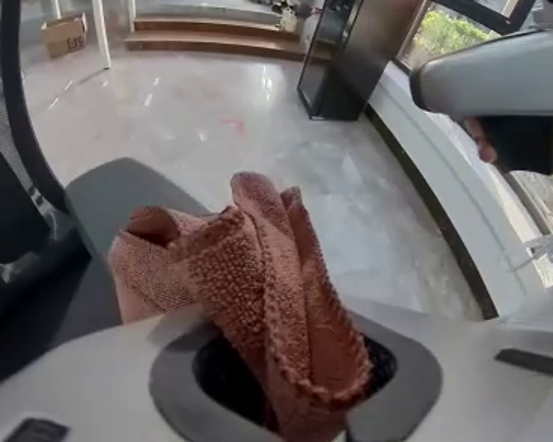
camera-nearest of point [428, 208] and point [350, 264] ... point [350, 264]
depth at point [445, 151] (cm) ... 108.7
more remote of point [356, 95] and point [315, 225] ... point [356, 95]
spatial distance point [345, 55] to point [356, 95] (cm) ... 34.3
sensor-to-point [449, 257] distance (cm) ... 113.6
